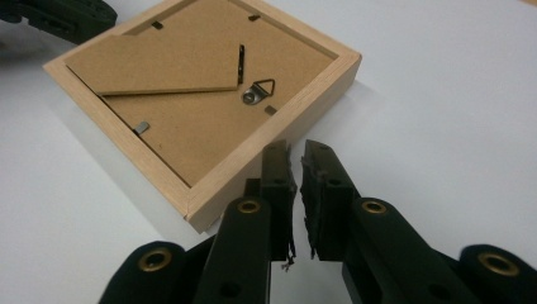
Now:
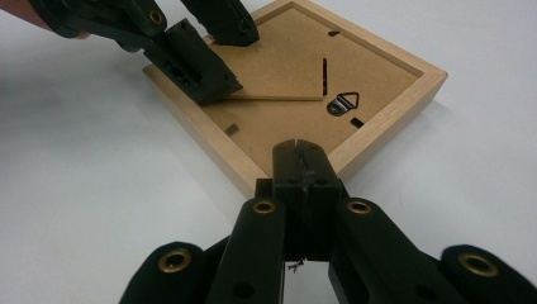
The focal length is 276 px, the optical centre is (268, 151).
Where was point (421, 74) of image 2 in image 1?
[336, 57]
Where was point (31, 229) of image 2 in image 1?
out of view
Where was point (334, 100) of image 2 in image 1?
[250, 89]
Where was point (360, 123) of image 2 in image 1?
[273, 111]
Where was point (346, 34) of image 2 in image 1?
[266, 18]
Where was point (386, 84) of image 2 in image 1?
[303, 68]
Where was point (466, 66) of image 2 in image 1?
[390, 45]
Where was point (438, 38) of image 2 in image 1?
[366, 18]
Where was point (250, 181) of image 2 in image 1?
[156, 182]
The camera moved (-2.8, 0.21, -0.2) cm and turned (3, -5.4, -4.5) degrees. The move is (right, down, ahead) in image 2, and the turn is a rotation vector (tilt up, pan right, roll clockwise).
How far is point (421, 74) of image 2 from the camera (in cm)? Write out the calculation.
Same point in image 1: (336, 57)
Lens distortion: small
Without the rotation = (336, 57) rotated by (-3, 5.4, 4.5) degrees = (370, 77)
Shift in x = 370 - 421 = -51 px
Pixels from centre = 370 - 268 = 102 px
Depth = (focal length × move right - pixels from centre × move ahead) / shift = (276 × (-2.8) - 102 × (-0.2)) / (-51) = (-772.8 - (-20.4)) / (-51) = -752.4 / (-51) = 14.8 cm
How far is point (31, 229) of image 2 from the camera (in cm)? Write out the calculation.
Same point in image 1: out of view, so can't triangulate
Estimated depth ≈ 13.7 cm
